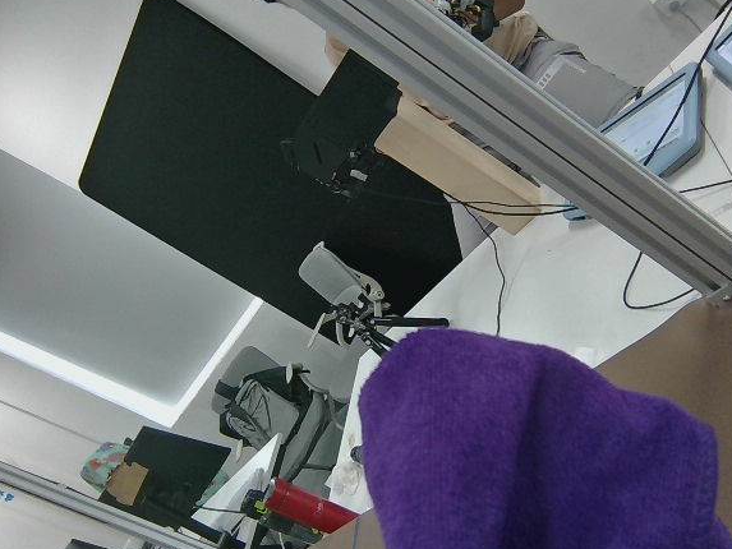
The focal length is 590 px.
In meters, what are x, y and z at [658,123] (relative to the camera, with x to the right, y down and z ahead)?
(0.517, -0.268, 1.027)

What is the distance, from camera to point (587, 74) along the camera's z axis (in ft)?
4.509

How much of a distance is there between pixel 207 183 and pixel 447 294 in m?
1.731

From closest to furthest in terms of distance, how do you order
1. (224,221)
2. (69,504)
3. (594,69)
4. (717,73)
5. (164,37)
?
(717,73) → (69,504) → (594,69) → (164,37) → (224,221)

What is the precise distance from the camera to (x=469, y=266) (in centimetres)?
151.5

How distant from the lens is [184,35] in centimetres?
246.5

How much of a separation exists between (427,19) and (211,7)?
2.230 meters

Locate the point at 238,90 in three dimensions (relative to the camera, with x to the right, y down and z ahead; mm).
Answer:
(-554, -801, 2571)

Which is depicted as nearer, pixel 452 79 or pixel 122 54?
pixel 452 79

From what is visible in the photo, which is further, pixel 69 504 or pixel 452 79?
pixel 69 504

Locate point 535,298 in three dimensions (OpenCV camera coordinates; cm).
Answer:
(33.7, 4.7, 116.3)

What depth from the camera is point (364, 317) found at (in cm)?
144.5

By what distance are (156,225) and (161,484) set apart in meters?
1.439

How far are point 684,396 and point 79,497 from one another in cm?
118.3

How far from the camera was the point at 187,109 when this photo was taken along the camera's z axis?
2668 millimetres

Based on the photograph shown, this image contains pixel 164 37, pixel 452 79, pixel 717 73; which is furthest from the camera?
pixel 164 37

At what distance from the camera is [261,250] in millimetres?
3079

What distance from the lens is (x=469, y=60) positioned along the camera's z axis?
0.491m

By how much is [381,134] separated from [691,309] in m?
0.773

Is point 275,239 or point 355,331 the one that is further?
point 275,239

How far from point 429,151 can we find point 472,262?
0.364 meters

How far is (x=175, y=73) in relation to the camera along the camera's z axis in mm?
2572

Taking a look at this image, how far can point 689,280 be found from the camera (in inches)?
23.83
